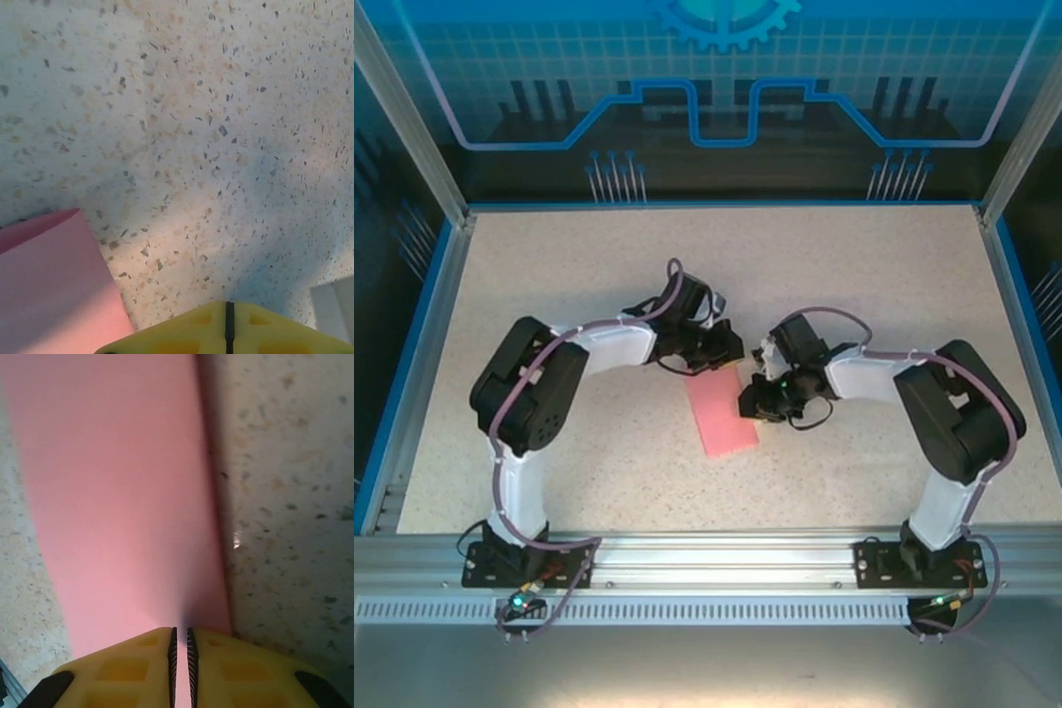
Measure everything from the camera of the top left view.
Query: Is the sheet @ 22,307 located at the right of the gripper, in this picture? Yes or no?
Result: no
